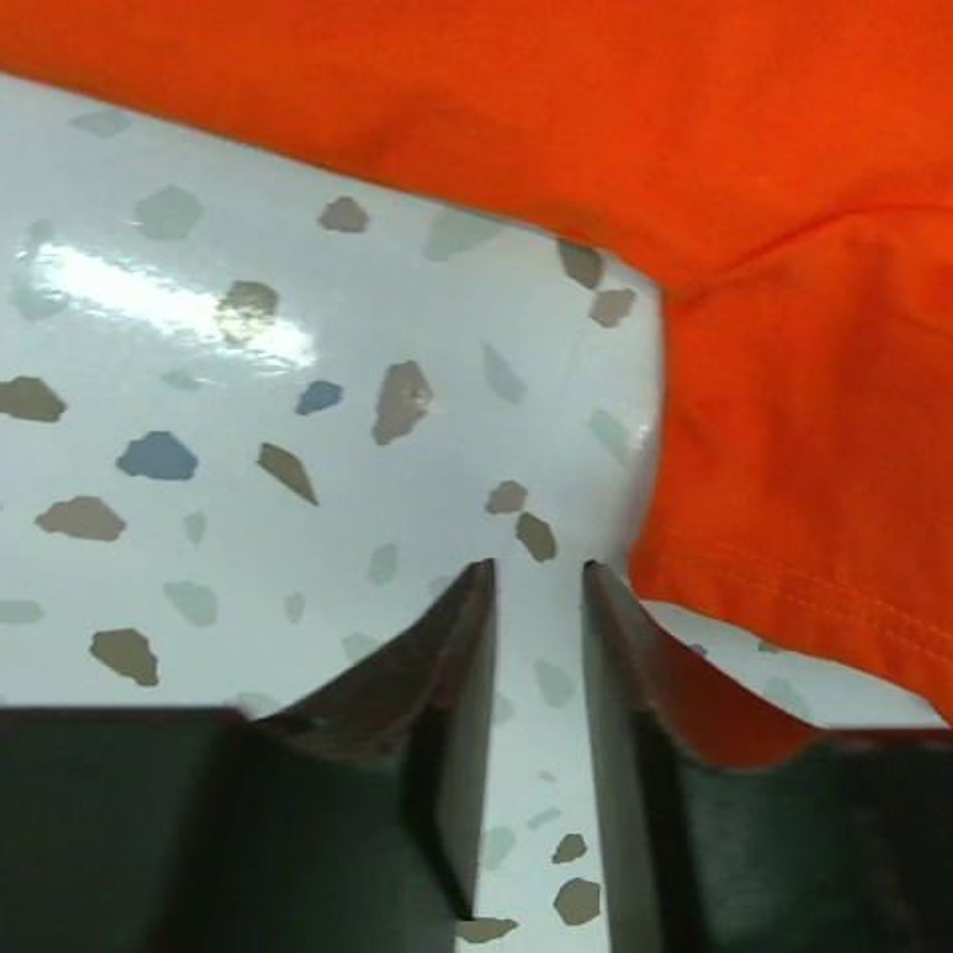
(1) Verify: TCP axis passes within 5 cm of the orange cloth at pixel (892,203). Write 1 for yes and 0 for no.
Solution: 0
(2) The orange cloth at pixel (892,203): how far in front of the fingers, along the direction the hand points? No need to be exact.
Solution: 7 cm.
